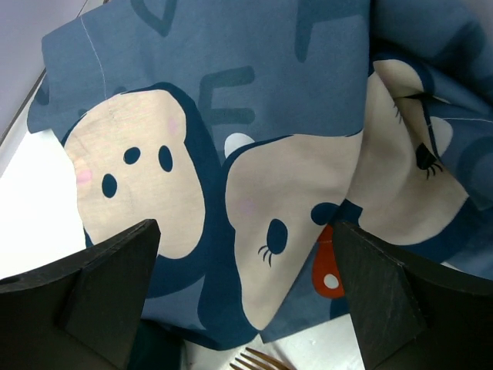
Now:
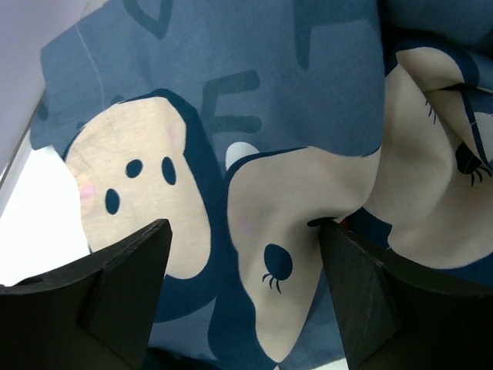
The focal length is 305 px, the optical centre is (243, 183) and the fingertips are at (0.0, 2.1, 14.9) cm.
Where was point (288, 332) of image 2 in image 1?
[271, 304]
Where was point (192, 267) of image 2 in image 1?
[183, 247]
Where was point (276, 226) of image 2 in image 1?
[271, 207]
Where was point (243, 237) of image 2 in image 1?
[242, 216]
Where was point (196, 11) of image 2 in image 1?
[198, 13]
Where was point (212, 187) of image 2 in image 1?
[211, 174]
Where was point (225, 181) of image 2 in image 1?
[224, 168]
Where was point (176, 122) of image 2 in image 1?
[177, 113]
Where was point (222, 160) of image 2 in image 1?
[221, 149]
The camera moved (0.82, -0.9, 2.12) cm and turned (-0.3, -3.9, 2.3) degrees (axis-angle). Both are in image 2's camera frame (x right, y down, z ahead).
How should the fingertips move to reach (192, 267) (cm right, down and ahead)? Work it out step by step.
Same point in image 1: (183, 247)
Lens distortion: small
With the camera's turn undone = (183, 247) rotated by (0.3, 3.9, -2.3) degrees = (207, 247)
Parallax in y = 247 − 267 = -20 px
Pixels from centre = 247 − 183 = 64 px
Depth = (focal length × move down − pixels from centre × move ahead) / parallax = (305 × (-0.9) − 64 × 2.12) / (-20) = (-274.5 − 135.68) / (-20) = -410.18 / (-20) = 20.5 cm
Right of the camera = (x − centre x) × depth / focal length = (192 − 243) × 20.5 / 305 = -3.4 cm
Down from the camera = (y − centre y) × depth / focal length = (267 − 183) × 20.5 / 305 = 5.6 cm
From the fingertips = (right, down, depth) − fingertips = (-3.4, 5.6, 20.5) − (0.0, 2.1, 14.9) = (-3.4, 3.5, 5.6) cm
Between the fingers? no
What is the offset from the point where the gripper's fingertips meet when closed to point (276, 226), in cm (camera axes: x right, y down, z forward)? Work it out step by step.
Same point in image 1: (271, 207)
Lens distortion: small
With the camera's turn undone = (271, 207) rotated by (0.3, 3.9, -2.3) degrees = (293, 204)
Parallax in y = 204 − 226 = -22 px
Pixels from centre = 204 − 183 = 21 px
Depth = (focal length × move down − pixels from centre × move ahead) / parallax = (305 × (-0.9) − 21 × 2.12) / (-22) = (-274.5 − 44.52) / (-22) = -319.02 / (-22) = 14.5 cm
Right of the camera = (x − centre x) × depth / focal length = (276 − 243) × 14.5 / 305 = 1.6 cm
Down from the camera = (y − centre y) × depth / focal length = (226 − 183) × 14.5 / 305 = 2.0 cm
From the fingertips = (right, down, depth) − fingertips = (1.6, 2.0, 14.5) − (0.0, 2.1, 14.9) = (1.6, -0.1, -0.4) cm
Between the fingers? yes
